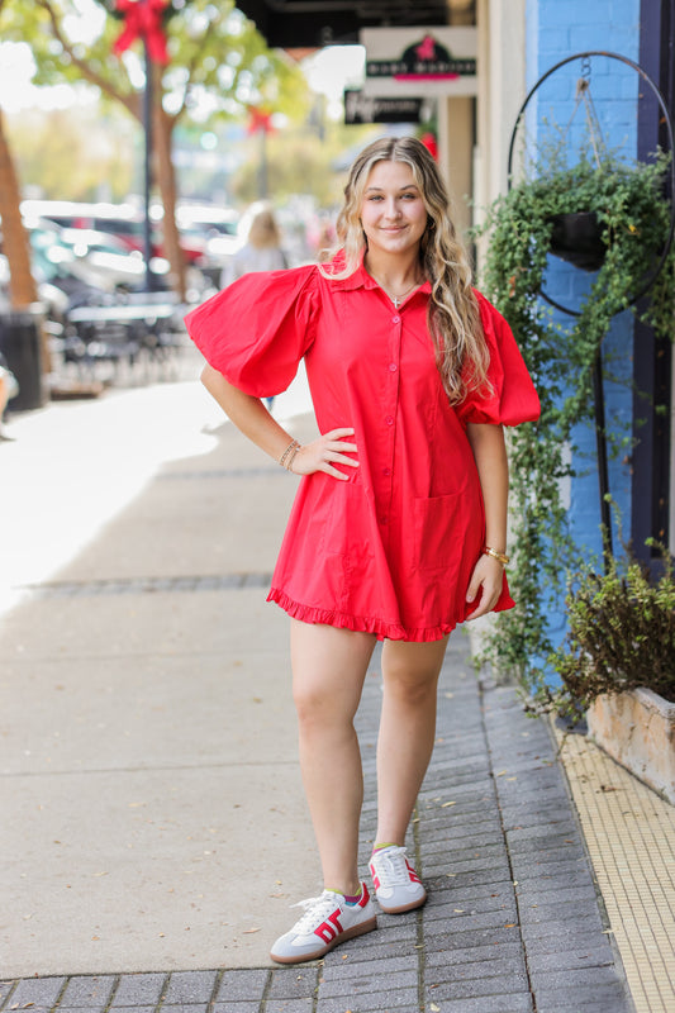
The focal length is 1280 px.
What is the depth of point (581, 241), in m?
4.008
